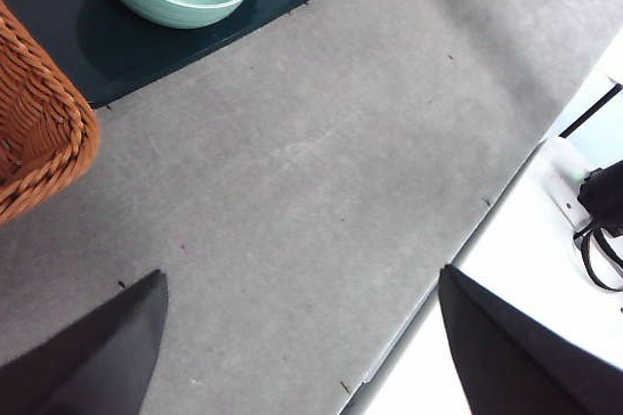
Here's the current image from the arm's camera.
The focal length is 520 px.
<question>How far apart sideways are the gripper tips and the wicker basket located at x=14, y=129, and in what direction?</question>
<answer>171 mm left</answer>
<question>How much further along its pointing direction must the tool tip go to reach the level of the wicker basket?</question>
<answer>186 mm</answer>
